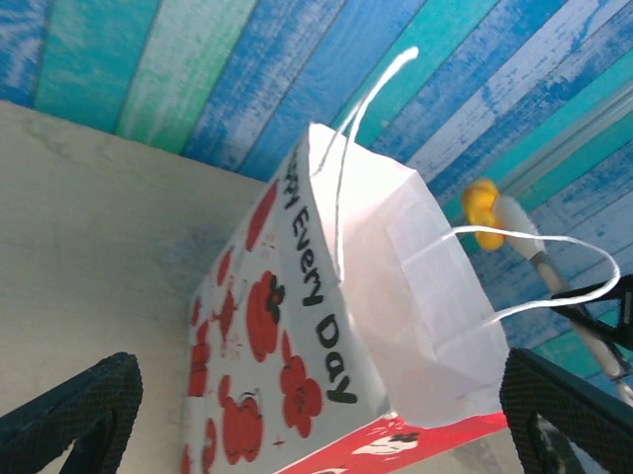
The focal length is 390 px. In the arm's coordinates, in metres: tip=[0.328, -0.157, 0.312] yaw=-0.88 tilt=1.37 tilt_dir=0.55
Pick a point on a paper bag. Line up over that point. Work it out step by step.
Paper bag: pixel (307, 357)
Where the gripper would land: below the picture
Gap right in the picture: about 0.047 m
Gap up in the picture: about 0.060 m
Picture right, in the arm's axes = (cos(yaw), sin(yaw)) = (cos(-0.88), sin(-0.88)) = (0.637, -0.771)
Picture up, in the arm's axes = (-sin(yaw), cos(yaw)) = (0.771, 0.637)
Move = gap right * picture right + gap up * picture up = 0.047 * (0.637, -0.771) + 0.060 * (0.771, 0.637) = (0.076, 0.002) m
Target = tip + move = (0.328, -0.157) + (0.076, 0.002) = (0.404, -0.155) m
Length of the move = sqrt(0.076^2 + 0.002^2) = 0.076 m
Lined up to begin with (within 0.02 m)? 0.076 >= 0.02, so no
